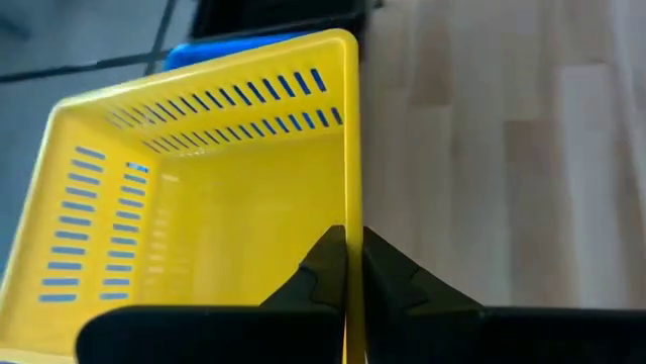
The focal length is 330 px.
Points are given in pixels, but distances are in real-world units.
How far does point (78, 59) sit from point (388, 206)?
2.549m

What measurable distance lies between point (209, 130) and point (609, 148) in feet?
0.980

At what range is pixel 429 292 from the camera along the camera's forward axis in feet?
0.208

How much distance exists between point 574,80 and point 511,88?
49mm

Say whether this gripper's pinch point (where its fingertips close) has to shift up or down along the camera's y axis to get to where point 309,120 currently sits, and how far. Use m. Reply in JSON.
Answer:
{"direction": "up", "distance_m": 0.052}

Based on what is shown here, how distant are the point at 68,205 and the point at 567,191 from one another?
0.339 meters

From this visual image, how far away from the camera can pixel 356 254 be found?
0.090 meters

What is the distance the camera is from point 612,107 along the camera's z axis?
0.264 metres

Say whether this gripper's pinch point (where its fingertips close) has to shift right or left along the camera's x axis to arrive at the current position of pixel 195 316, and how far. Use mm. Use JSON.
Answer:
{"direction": "left", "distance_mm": 24}

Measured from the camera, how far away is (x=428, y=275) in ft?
0.232

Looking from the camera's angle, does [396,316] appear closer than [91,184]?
Yes

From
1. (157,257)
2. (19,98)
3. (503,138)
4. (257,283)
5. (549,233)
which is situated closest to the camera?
(257,283)

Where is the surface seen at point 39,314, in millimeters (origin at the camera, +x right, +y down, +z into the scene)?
(-139, 63, 157)

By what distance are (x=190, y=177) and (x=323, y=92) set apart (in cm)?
10.2

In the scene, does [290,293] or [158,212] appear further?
[158,212]

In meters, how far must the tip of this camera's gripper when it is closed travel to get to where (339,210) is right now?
0.055

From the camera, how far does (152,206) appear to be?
0.199m

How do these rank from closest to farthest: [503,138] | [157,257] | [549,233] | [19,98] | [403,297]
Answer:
1. [403,297]
2. [157,257]
3. [549,233]
4. [503,138]
5. [19,98]

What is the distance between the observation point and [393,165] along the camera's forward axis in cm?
31.1

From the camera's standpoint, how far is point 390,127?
0.324m

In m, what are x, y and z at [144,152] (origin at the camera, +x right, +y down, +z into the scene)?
(-0.111, -0.020, 0.200)

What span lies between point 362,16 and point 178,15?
6.537 feet

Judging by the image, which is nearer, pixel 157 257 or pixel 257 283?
pixel 257 283

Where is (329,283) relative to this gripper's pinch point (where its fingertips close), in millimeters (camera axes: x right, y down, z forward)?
(-9, 1, -43)

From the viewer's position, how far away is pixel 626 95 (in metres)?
0.263

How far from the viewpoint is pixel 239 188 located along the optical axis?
184 mm

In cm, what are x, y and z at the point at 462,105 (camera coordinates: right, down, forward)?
(12.9, -7.5, 30.6)
